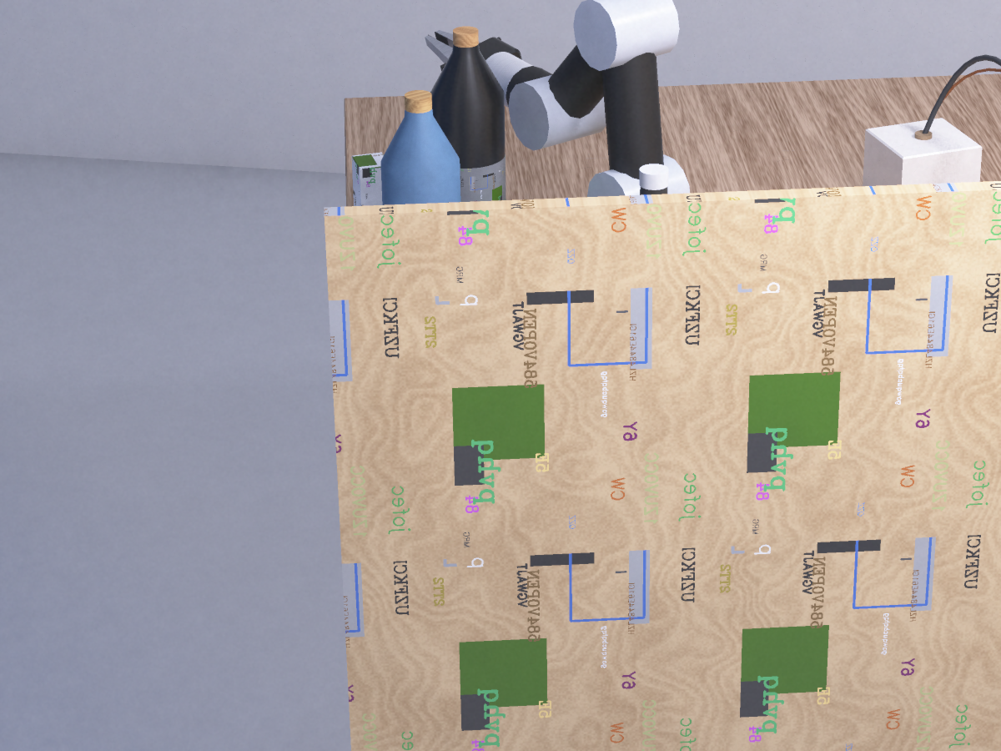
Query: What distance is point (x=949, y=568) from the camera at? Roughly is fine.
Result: 8 ft
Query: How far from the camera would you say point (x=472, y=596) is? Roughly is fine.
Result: 8 ft
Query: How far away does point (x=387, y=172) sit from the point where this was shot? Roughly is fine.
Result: 10 ft
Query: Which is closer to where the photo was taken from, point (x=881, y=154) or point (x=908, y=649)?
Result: Point (x=908, y=649)
